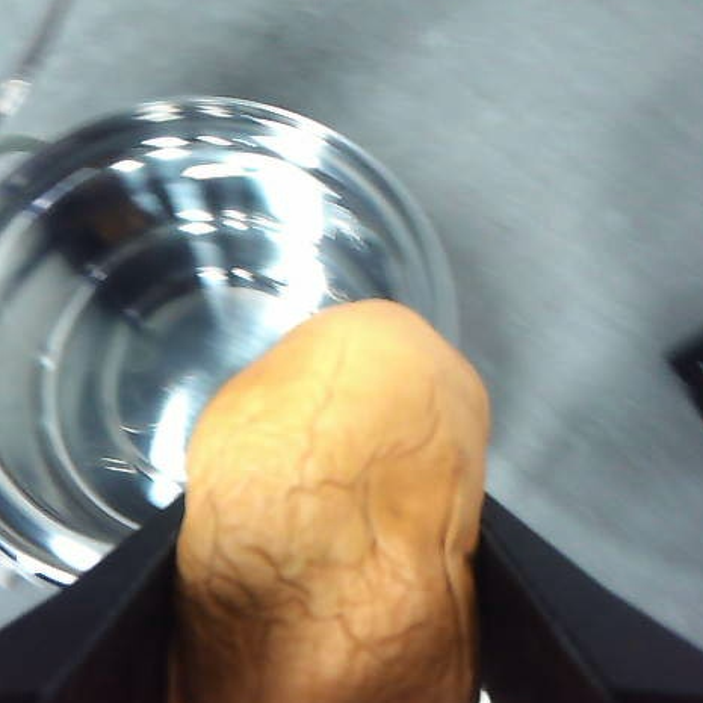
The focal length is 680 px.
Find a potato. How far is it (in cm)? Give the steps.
Position in the image: (336, 502)
Edge pixels: (186, 501), (480, 516)
Size in the image = √((480 − 186)² + (516 − 501)²) = 294 px
Real size ≈ 4.1 cm
Depth = focal length × real size ÷ size in the image = 680 × 4.1 ÷ 294 = 9.5 cm
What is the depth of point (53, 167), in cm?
33.7
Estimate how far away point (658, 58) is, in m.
0.517
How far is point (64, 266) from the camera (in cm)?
37.8
